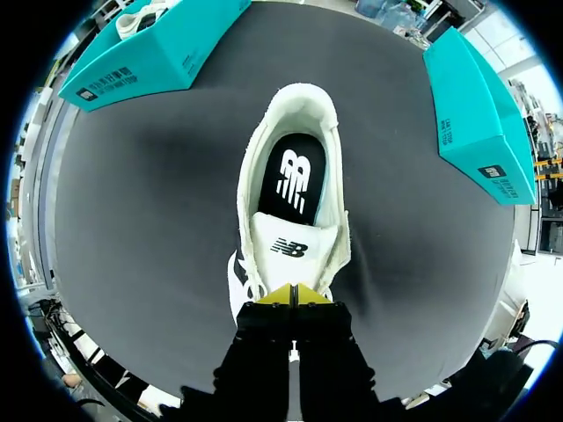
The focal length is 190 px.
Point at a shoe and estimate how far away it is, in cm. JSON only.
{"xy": [288, 242], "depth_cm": 12.3}
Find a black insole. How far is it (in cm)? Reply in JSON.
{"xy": [294, 175], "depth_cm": 17.3}
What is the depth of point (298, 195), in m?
0.175
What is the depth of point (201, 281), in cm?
21.1
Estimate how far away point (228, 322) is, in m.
0.216
